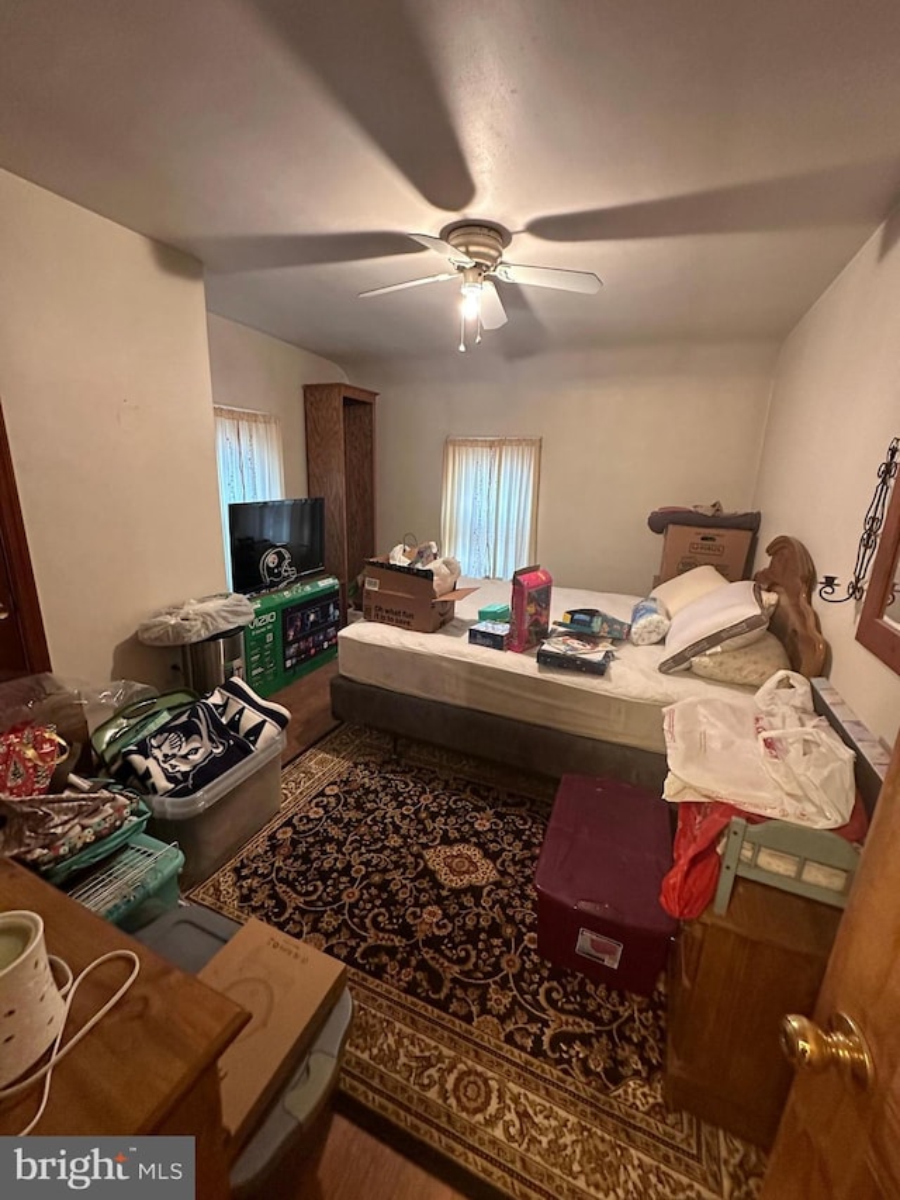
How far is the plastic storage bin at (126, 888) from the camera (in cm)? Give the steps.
Endpoints: (91, 911), (177, 845)
Actual span ≈ 29.3 cm
Span in the image = sqrt((177 - 91)^2 + (911 - 845)^2) = 108 px
Focal length ≈ 480 px
Depth = focal length * actual span / span in the image = 480 * 29.3 / 108 = 130.2 cm
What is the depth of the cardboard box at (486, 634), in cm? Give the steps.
Endpoints: (468, 636), (509, 636)
Actual span ≈ 20.7 cm
Span in the image = 509 - 468 = 41 px
Depth = focal length * actual span / span in the image = 480 * 20.7 / 41 = 242.3 cm
